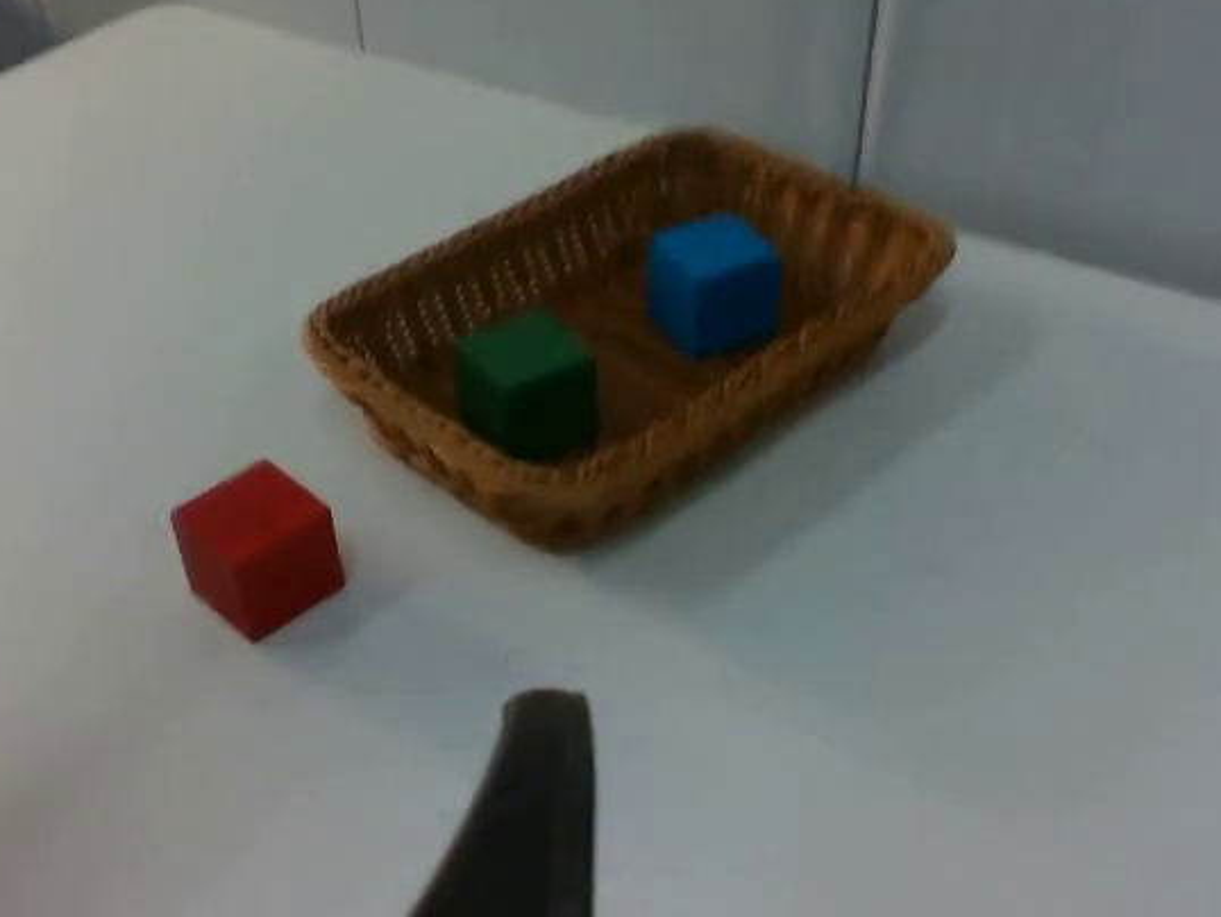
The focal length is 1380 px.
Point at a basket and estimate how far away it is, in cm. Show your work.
Position in the image: (391, 346)
Opposite edges: (395, 455), (892, 200)
Span in the image = sqrt((892 - 395)**2 + (455 - 200)**2) = 559 px
Physical span ~ 28.6 cm
Distance = focal length * physical span / span in the image = 1380 * 28.6 / 559 = 70.6 cm
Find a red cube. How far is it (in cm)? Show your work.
Position in the image: (255, 545)
Opposite edges: (222, 481), (298, 615)
Span in the image = sqrt((298 - 222)**2 + (615 - 481)**2) = 154 px
Physical span ~ 6.6 cm
Distance = focal length * physical span / span in the image = 1380 * 6.6 / 154 = 59.1 cm
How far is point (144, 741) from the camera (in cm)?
54.5
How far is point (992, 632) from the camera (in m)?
0.562
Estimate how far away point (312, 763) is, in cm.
53.1
